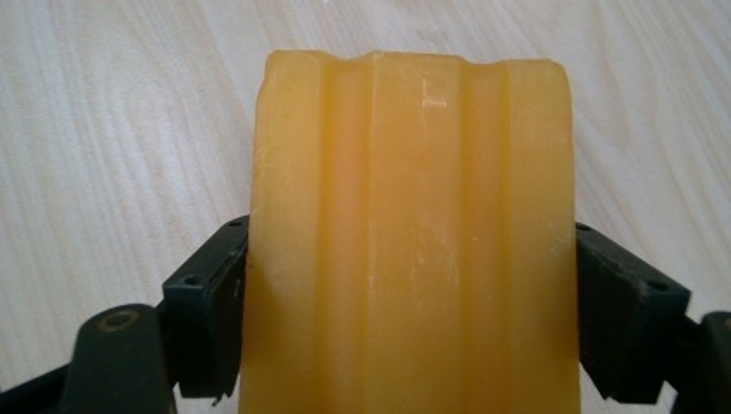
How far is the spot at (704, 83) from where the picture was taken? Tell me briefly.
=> From where the picture was taken, the spot at (704, 83) is about 158 millimetres away.
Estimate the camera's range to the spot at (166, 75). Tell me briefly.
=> The spot at (166, 75) is at a depth of 142 millimetres.
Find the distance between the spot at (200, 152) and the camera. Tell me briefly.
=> The estimated depth of the spot at (200, 152) from the camera is 139 millimetres.
